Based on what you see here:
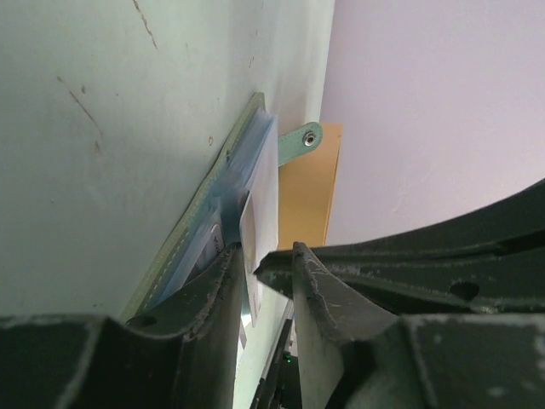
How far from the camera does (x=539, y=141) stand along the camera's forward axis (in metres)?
0.63

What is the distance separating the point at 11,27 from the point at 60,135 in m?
0.02

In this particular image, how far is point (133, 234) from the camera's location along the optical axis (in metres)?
0.09

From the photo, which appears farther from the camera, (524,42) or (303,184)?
(524,42)

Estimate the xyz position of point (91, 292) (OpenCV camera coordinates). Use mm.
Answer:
(-39, 19, 79)

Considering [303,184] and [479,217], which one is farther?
[303,184]

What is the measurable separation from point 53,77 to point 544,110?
29.80 inches

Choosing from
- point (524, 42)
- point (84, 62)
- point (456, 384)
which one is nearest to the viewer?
point (456, 384)

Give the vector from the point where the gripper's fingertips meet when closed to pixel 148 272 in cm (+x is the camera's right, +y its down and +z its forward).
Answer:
(-3.2, 0.1, -4.6)

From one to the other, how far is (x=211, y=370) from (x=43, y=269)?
0.118ft

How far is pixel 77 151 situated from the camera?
0.224 feet

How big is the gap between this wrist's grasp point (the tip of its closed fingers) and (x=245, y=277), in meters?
0.02

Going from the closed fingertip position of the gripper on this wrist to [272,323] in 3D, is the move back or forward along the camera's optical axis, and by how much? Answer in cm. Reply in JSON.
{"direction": "forward", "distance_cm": 27.0}

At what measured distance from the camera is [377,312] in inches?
3.08

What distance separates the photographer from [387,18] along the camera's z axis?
63.3cm

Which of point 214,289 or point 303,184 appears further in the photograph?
point 303,184

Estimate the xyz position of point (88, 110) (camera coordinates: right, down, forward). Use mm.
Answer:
(-35, -18, 70)

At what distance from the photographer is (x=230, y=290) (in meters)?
0.10

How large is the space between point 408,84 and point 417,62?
0.04 m

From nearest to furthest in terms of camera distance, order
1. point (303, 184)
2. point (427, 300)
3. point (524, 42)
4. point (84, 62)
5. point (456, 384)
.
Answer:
point (456, 384) → point (84, 62) → point (427, 300) → point (303, 184) → point (524, 42)

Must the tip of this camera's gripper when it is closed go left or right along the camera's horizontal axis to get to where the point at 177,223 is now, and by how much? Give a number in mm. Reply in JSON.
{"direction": "left", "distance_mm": 28}

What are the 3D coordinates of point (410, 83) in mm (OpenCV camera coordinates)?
(244, -214, 649)

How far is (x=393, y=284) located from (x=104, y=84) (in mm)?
119

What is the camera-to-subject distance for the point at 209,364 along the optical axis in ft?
0.23

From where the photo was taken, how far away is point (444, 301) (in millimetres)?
133

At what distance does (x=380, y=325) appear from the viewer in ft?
0.23

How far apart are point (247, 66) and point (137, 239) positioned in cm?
10.5
